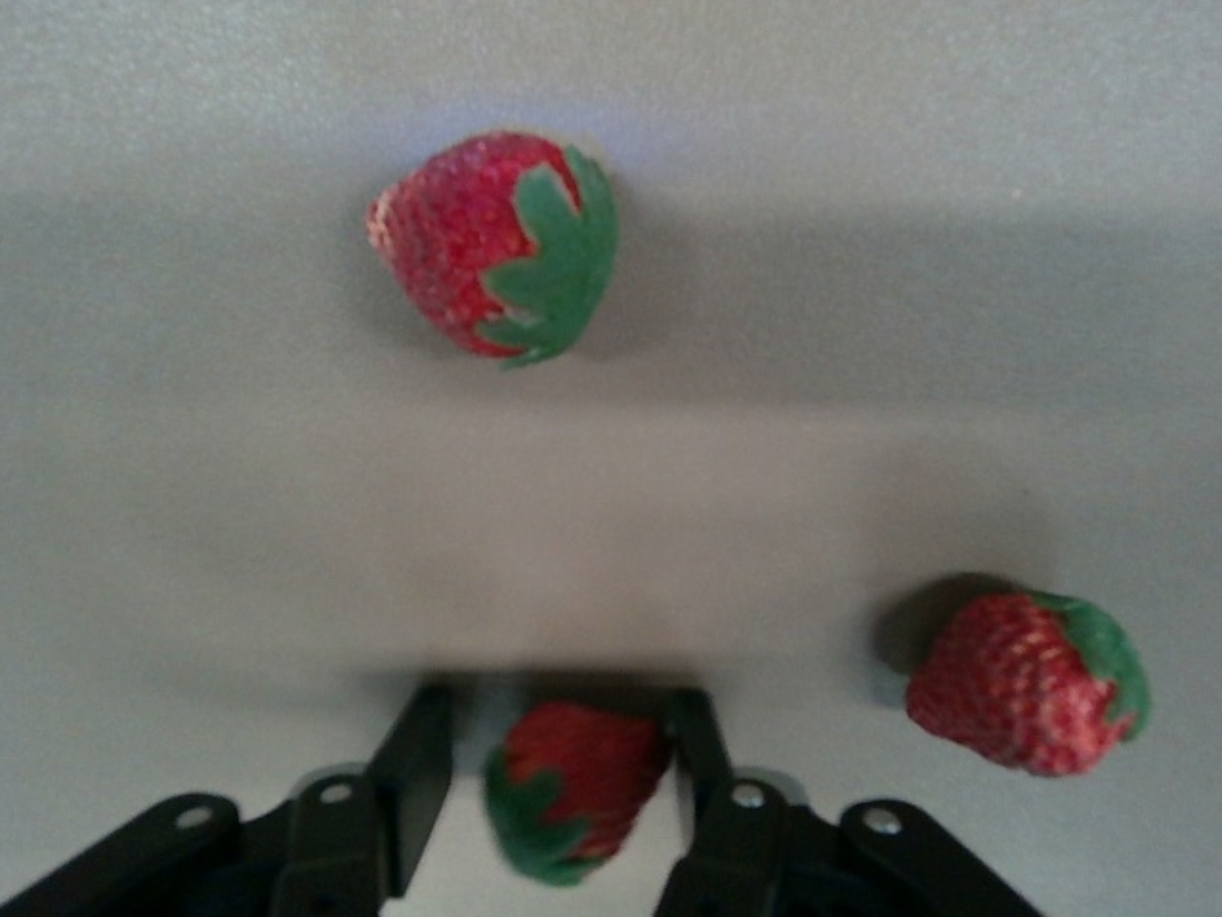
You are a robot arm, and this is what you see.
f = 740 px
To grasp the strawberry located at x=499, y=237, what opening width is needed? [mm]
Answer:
31
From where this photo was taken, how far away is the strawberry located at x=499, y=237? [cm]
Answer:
9
